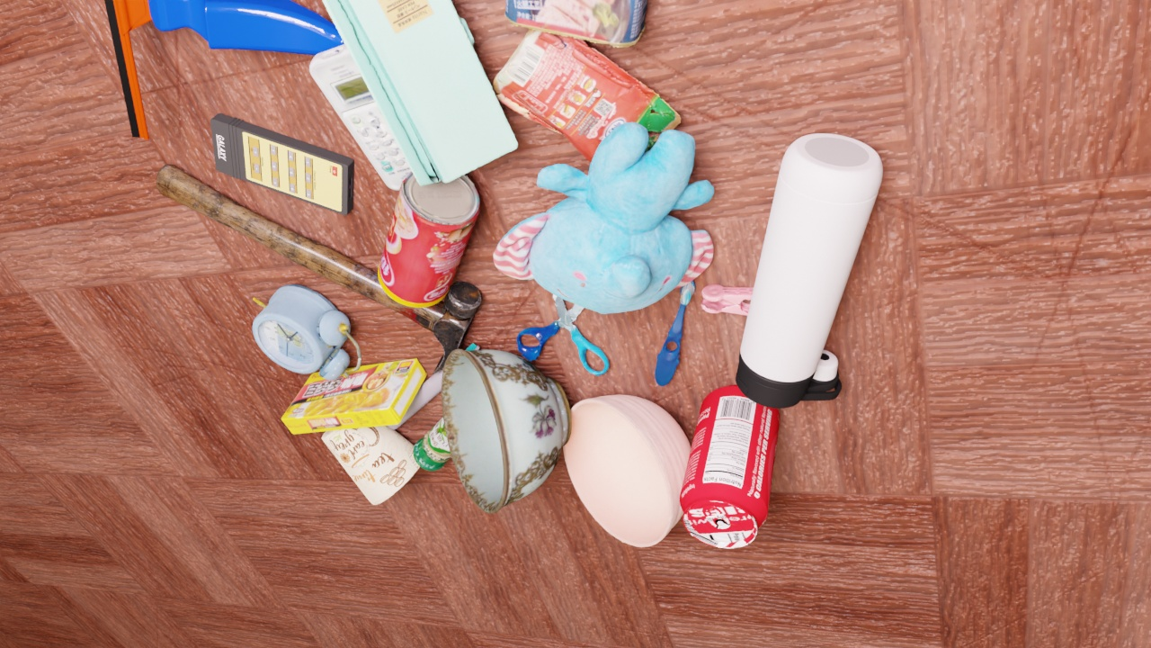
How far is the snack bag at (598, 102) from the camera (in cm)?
61.9
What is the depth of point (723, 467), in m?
0.701
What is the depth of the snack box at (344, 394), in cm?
89.2
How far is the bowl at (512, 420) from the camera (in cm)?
81.1
